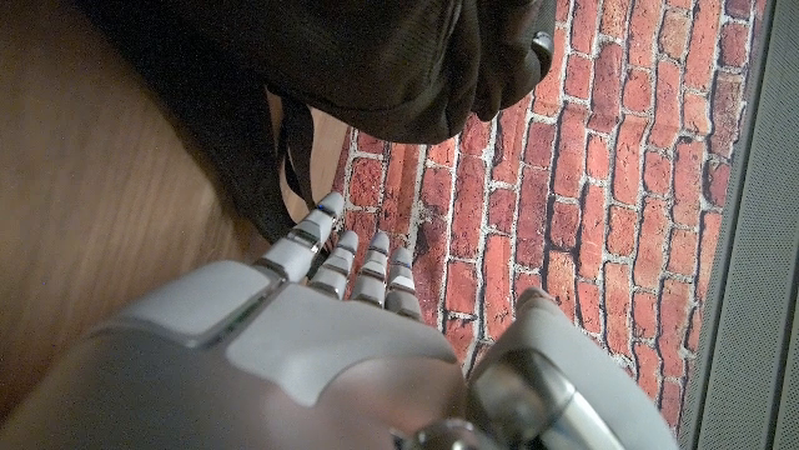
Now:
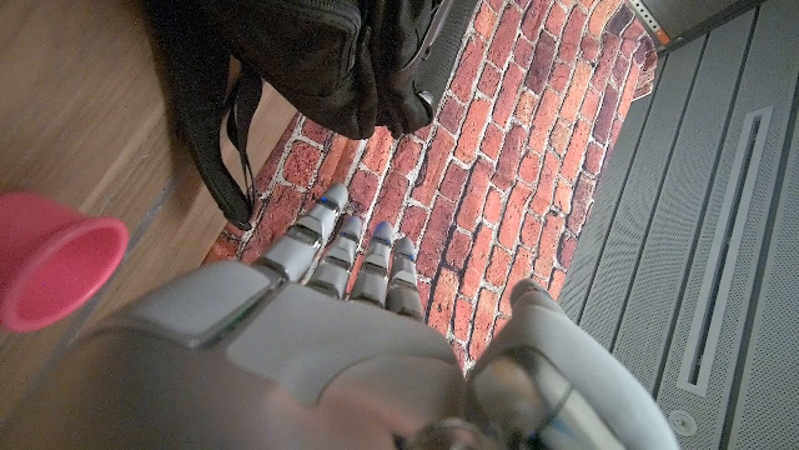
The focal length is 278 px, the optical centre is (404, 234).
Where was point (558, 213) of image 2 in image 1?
[693, 137]
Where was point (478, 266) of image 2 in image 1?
[595, 237]
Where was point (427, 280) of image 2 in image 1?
[535, 271]
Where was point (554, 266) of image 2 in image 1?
[703, 209]
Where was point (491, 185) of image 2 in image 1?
[589, 132]
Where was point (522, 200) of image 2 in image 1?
[636, 137]
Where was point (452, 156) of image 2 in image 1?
[531, 114]
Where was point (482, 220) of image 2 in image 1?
[587, 179]
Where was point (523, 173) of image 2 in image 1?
[630, 101]
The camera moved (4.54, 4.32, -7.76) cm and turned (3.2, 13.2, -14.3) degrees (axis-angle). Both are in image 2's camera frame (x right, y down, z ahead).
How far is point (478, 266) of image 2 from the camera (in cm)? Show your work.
Same point in image 1: (595, 237)
Lens distortion: small
Without the rotation = (595, 237) rotated by (-3.2, -13.2, 14.3) degrees = (506, 286)
Disparity in x = 506 - 478 = 28 px
Pixels from centre = 506 - 404 = 102 px
Depth = (focal length × move right - pixels from centre × move ahead) / disparity = (278 × 4.54 - 102 × (-7.76)) / 28 = (1262.12 - (-791.52)) / 28 = 2053.64 / 28 = 73.3 cm
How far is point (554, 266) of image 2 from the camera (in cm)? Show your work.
Same point in image 1: (703, 209)
Lens distortion: small
Without the rotation = (703, 209) rotated by (-3.2, -13.2, 14.3) degrees = (588, 282)
Disparity in x = 588 - 554 = 34 px
Pixels from centre = 588 - 404 = 184 px
Depth = (focal length × move right - pixels from centre × move ahead) / disparity = (278 × 4.54 - 184 × (-7.76)) / 34 = (1262.12 - (-1427.84)) / 34 = 2689.96 / 34 = 79.1 cm
